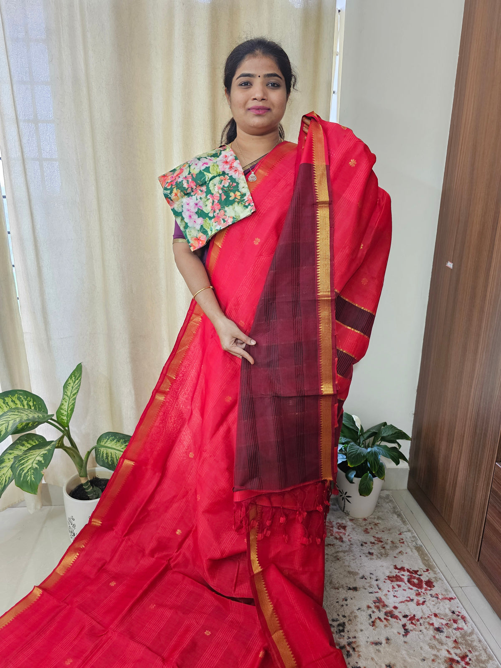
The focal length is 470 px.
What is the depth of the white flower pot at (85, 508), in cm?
150.9
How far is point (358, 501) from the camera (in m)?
1.717
